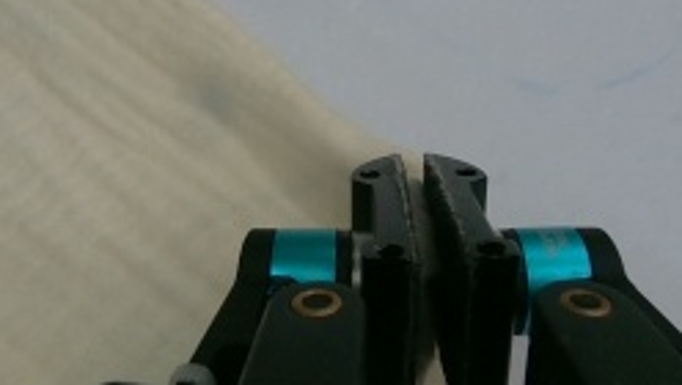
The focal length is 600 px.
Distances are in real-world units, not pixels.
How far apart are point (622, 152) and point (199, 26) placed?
0.364 feet

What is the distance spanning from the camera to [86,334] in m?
0.120

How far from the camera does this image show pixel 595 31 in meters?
0.158

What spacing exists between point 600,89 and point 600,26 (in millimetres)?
22

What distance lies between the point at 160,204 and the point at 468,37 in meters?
0.089

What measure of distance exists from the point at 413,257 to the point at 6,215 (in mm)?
99

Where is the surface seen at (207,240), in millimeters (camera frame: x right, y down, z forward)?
(-29, 10, 129)

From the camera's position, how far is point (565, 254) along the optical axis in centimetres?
7.9

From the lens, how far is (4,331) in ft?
0.394

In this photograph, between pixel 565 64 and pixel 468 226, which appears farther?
pixel 565 64

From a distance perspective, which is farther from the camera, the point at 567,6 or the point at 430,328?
the point at 567,6

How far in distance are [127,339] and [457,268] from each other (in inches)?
2.84

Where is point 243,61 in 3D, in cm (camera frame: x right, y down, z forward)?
(-2.4, -3.2, 14.7)

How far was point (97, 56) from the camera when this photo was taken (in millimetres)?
154

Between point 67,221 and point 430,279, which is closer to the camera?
point 430,279

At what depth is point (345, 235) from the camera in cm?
8.6

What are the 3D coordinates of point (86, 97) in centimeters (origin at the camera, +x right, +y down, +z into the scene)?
(-6.3, -2.3, 14.8)

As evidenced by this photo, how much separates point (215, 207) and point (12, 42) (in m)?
0.077

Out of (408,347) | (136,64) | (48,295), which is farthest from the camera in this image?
(136,64)

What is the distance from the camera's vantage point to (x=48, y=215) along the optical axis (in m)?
0.132

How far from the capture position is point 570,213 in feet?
0.434

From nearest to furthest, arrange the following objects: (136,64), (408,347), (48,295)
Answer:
(408,347) < (48,295) < (136,64)

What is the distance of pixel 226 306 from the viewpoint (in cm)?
7.8
